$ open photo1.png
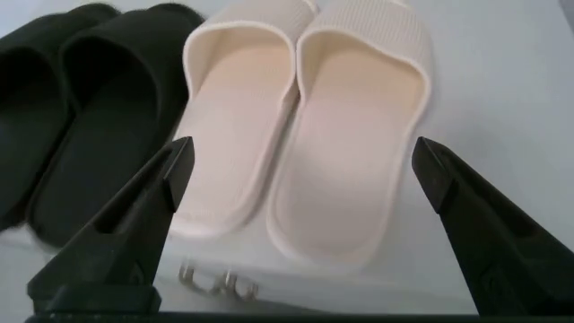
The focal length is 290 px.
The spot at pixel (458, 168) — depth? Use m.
0.100 meters
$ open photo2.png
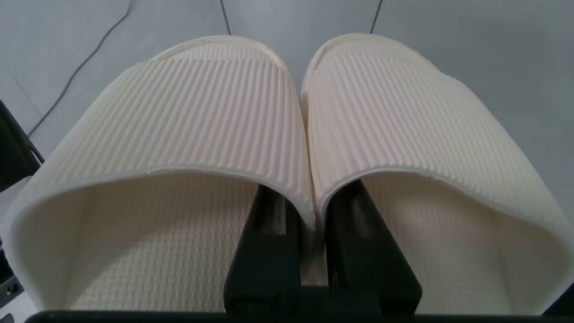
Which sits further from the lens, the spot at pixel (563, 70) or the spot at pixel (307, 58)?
the spot at pixel (307, 58)
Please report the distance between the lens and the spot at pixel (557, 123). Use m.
0.224 meters
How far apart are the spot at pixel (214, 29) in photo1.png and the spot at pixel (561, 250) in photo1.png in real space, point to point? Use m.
0.238 meters
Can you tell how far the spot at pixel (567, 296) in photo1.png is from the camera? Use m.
0.060 meters
